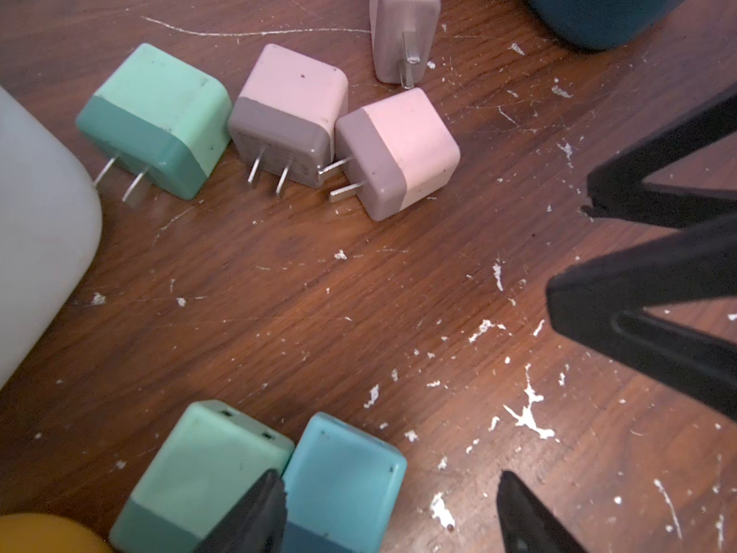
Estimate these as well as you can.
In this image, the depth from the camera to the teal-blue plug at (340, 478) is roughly 0.104 m.
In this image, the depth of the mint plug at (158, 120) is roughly 0.135 m.
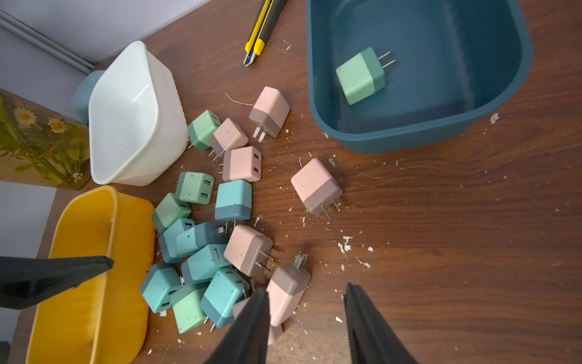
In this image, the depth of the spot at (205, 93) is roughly 0.397 m.
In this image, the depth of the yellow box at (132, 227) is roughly 0.307 m.
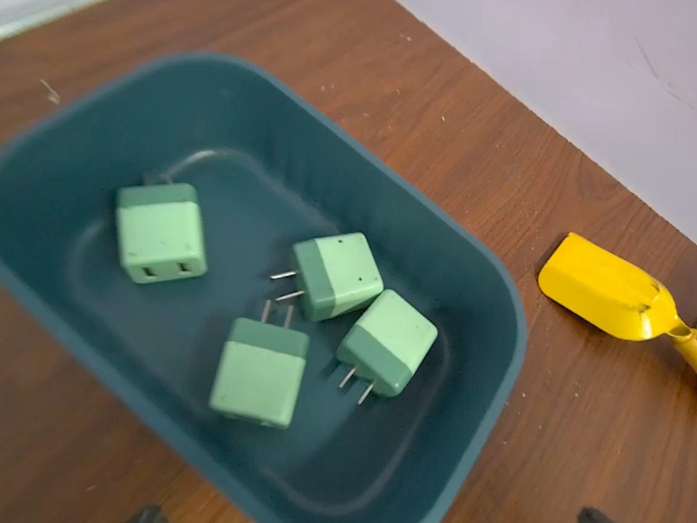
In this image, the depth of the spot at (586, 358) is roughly 0.279 m.
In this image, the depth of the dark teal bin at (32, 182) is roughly 0.202 m.
